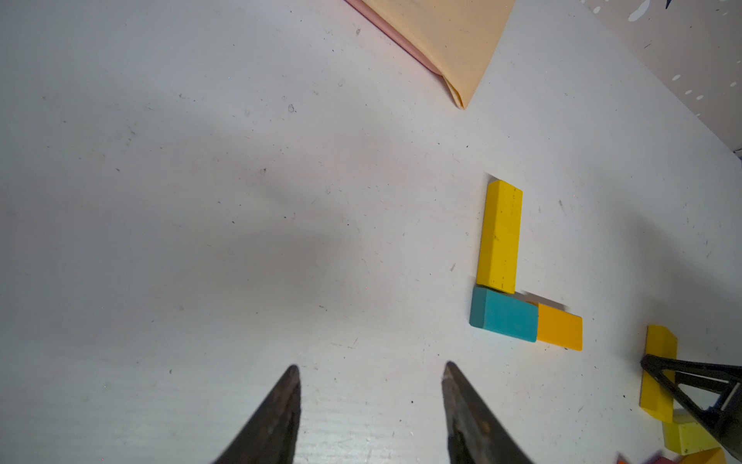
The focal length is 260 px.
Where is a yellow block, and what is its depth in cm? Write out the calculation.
Location: (503, 207)
Edges: (495, 288), (507, 183)
Size in the image = √((507 − 495)² + (288 − 183)²) = 106 px
Actual size ≈ 9.0 cm
Depth = focal length × actual size ÷ size in the image = 260 × 9.0 ÷ 106 = 22.1 cm
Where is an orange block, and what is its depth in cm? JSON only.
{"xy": [560, 326], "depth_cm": 23.3}
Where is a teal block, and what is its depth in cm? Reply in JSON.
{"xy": [503, 314], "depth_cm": 20.8}
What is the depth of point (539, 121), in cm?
29.3
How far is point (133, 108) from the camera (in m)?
0.148
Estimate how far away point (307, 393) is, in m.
0.159
